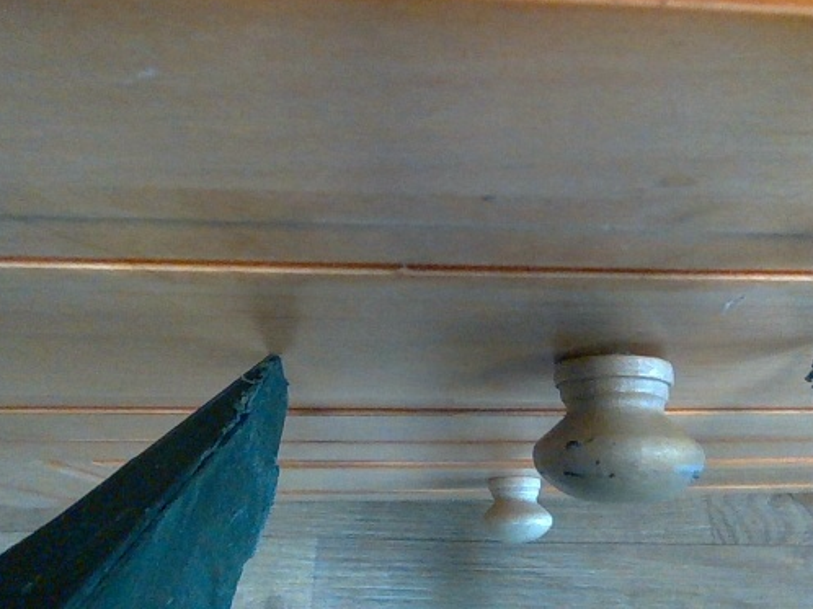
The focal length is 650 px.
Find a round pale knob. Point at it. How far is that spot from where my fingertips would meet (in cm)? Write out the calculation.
Where the fingertips would meet: pixel (537, 371), depth ~ 10.0 cm
Round pale knob: pixel (515, 520), depth ~ 22.2 cm
Forward = object depth - fingertip depth = 22.2 - 10.0 = 12.2 cm
Right of the fingertips ~ 0.2 cm
Down from the fingertips ~ 7.9 cm
Distance = sqrt(forward**2 + right**2 + down**2) = sqrt(12.2**2 + 0.2**2 + 7.9**2) = 14.5 cm
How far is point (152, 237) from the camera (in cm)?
6.7
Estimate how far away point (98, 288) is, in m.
0.08
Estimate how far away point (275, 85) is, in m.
0.05
